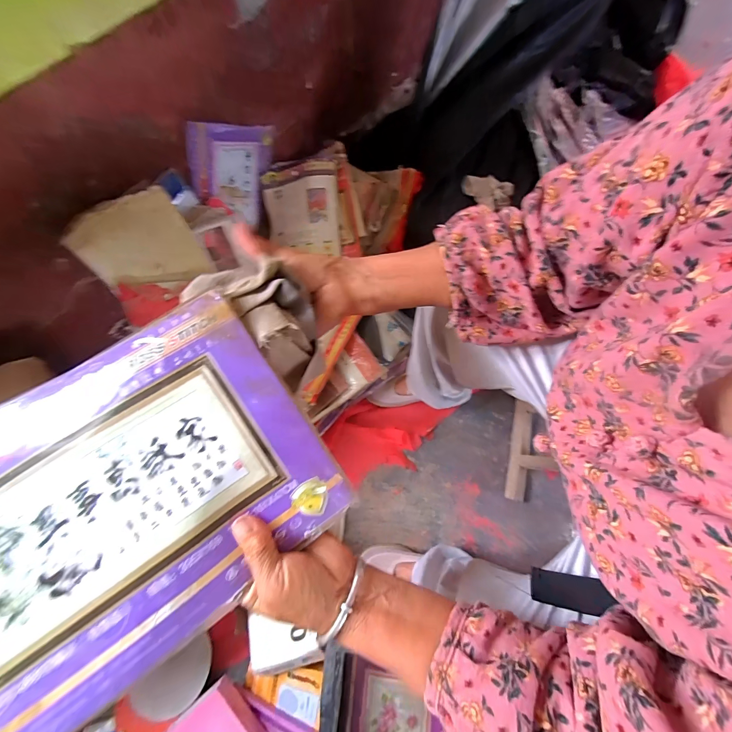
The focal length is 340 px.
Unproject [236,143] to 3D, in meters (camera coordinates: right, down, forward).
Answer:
(-0.291, -0.497, 0.754)

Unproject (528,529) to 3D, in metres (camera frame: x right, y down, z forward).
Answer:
(0.332, 0.336, 0.691)

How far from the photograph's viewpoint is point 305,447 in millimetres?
262

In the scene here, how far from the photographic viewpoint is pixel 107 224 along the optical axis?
63.1 centimetres

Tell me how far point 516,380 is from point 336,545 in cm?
27.1

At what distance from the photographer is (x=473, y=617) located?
24.4 centimetres

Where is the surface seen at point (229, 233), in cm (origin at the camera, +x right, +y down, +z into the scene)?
(-29.4, -28.3, 72.2)

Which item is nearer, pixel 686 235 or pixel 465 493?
pixel 686 235

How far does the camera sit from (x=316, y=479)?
0.261m

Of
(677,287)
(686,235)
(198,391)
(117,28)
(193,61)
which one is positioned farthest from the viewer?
(193,61)

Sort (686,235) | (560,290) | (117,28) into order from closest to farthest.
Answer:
(686,235) < (560,290) < (117,28)

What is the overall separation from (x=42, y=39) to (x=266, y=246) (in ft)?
1.807

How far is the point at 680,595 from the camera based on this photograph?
0.591 feet

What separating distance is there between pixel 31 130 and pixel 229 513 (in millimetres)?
677

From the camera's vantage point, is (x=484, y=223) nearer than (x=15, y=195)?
Yes

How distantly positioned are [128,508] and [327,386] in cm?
47.9

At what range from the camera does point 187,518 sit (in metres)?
0.232

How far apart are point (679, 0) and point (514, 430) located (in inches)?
50.16

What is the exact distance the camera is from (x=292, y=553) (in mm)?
244

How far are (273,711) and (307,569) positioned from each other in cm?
60.4

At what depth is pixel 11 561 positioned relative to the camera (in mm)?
220

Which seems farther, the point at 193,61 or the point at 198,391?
the point at 193,61

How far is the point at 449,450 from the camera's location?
751 millimetres
